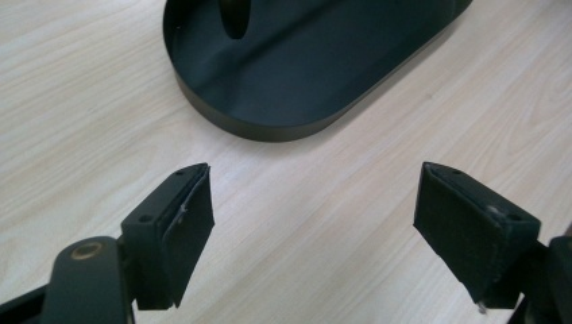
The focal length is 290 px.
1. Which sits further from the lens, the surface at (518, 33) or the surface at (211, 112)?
The surface at (518, 33).
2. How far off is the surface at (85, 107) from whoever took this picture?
20.0 cm.
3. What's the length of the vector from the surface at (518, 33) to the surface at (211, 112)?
31.2 cm.
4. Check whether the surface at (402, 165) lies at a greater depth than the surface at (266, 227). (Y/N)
Y.
